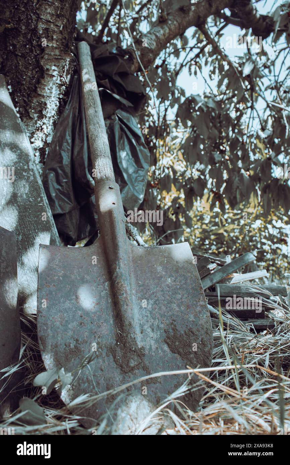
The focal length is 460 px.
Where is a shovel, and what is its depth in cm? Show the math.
Location: (118, 298)
Opposite edges: (79, 44), (135, 407)
Apparent size = √((135 − 79)² + (407 − 44)²) = 367 px
True size ≈ 80.9 cm
Distance = focal length × true size ÷ apparent size = 460 × 80.9 ÷ 367 = 101.4 cm
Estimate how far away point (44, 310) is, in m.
0.977
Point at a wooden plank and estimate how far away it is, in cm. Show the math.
Location: (239, 311)
Opposite edges: (207, 302), (264, 315)
Apparent size = √((264 − 207)² + (315 − 302)²) = 58 px
True size ≈ 16.2 cm
Distance = focal length × true size ÷ apparent size = 460 × 16.2 ÷ 58 = 128.5 cm
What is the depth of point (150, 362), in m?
0.961
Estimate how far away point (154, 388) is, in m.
0.931
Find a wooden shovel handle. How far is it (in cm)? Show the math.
Location: (94, 118)
Opposite edges: (82, 41), (104, 180)
Apparent size = √((104 − 82)² + (180 − 41)²) = 141 px
True size ≈ 41.0 cm
Distance = focal length × true size ÷ apparent size = 460 × 41.0 ÷ 141 = 133.8 cm
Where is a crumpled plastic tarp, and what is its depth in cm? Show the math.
Location: (77, 155)
Opposite edges: (68, 244), (121, 62)
Apparent size = √((121 − 68)² + (244 − 62)²) = 190 px
True size ≈ 62.6 cm
Distance = focal length × true size ÷ apparent size = 460 × 62.6 ÷ 190 = 151.6 cm
